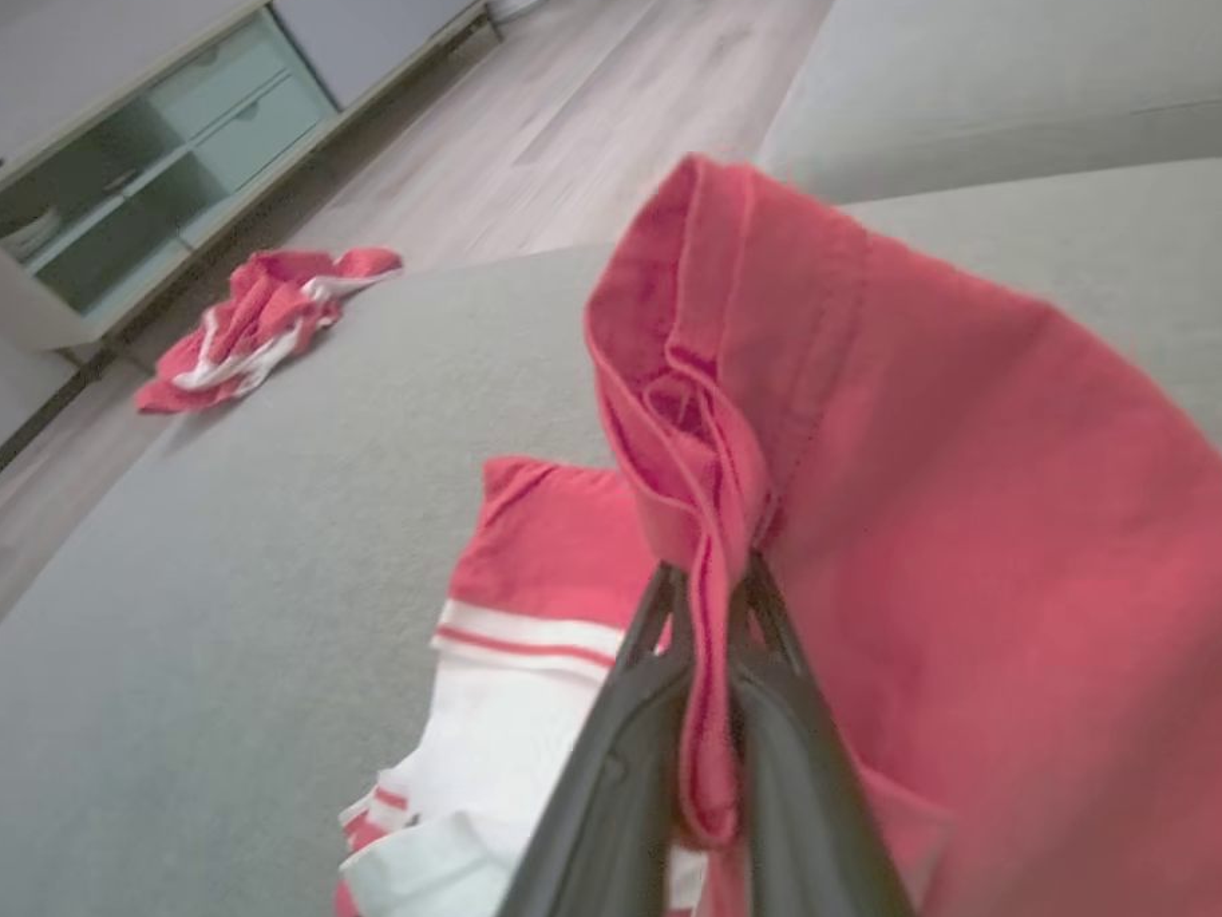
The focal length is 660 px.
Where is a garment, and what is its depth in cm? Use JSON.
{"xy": [293, 285], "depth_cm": 52.0}
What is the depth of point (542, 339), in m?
0.372
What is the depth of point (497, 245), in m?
1.446
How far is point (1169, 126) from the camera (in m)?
0.394
